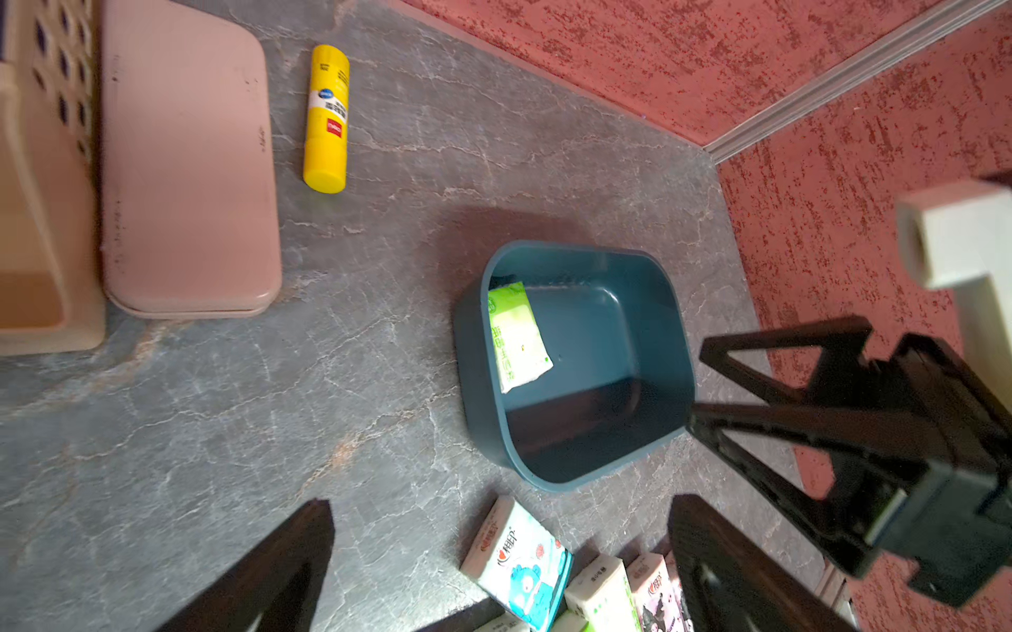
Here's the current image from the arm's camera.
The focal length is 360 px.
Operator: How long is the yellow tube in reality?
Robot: The actual length of the yellow tube is close to 10.0 cm.
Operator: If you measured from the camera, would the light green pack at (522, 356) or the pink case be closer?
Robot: Of the two, the light green pack at (522, 356) and the pink case, the one nearest the camera is the pink case.
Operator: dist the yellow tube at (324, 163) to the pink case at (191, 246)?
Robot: The direct distance between the yellow tube at (324, 163) and the pink case at (191, 246) works out to 9.0 cm.
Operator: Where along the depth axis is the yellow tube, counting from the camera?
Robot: The distance from the camera to the yellow tube is 23.1 cm.
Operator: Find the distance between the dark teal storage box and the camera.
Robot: The dark teal storage box sits 36.3 cm from the camera.
